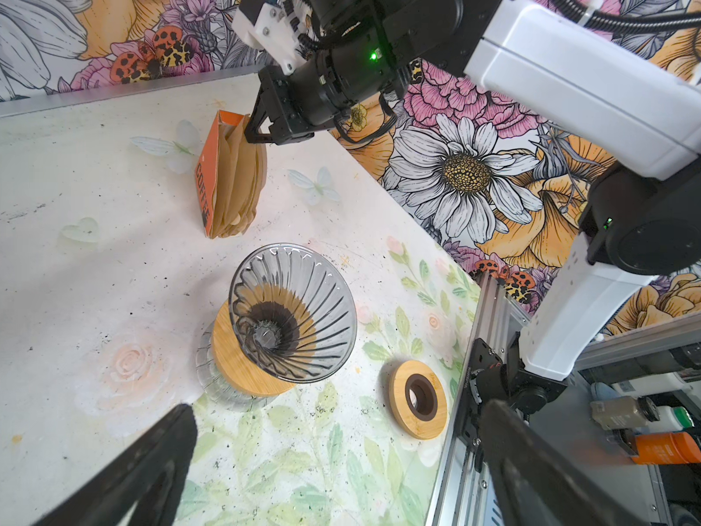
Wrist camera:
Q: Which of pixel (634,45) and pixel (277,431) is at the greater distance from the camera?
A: pixel (634,45)
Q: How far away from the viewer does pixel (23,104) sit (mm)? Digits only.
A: 372
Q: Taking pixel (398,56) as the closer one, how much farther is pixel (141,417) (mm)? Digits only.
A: 45
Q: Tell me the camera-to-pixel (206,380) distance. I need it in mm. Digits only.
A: 332
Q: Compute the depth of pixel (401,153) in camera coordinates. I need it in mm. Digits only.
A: 720
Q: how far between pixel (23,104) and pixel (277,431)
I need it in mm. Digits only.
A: 516
